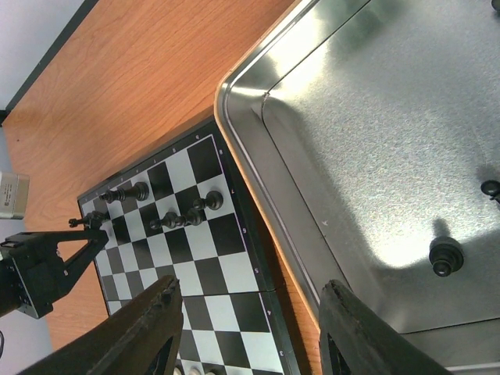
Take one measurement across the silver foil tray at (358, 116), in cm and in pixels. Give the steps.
Real size ≈ 12.0 cm
Opposite edges: (250, 185), (480, 185)
Size in the image = 480 − 250 = 230 px
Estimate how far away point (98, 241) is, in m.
0.343
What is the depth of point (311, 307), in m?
0.162
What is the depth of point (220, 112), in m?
0.184
